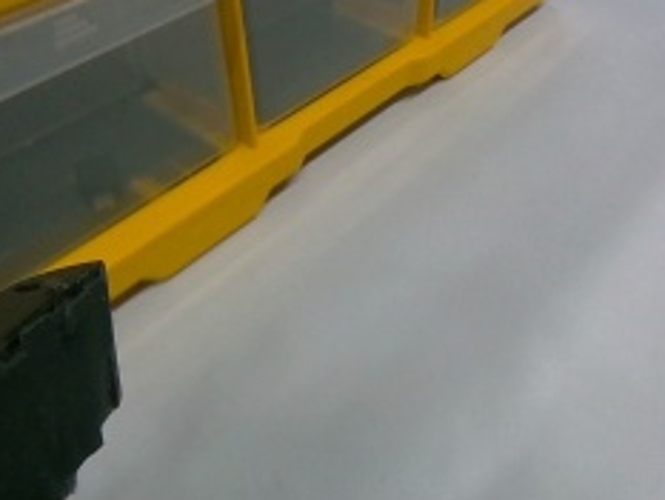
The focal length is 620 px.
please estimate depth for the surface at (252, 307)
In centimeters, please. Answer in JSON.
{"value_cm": 22.7}

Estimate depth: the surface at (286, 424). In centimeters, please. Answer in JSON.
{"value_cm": 19.4}

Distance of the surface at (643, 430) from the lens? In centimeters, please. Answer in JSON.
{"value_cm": 19.1}

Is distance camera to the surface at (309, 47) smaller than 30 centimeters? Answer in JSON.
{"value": true}

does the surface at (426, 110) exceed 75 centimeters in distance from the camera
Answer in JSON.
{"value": false}

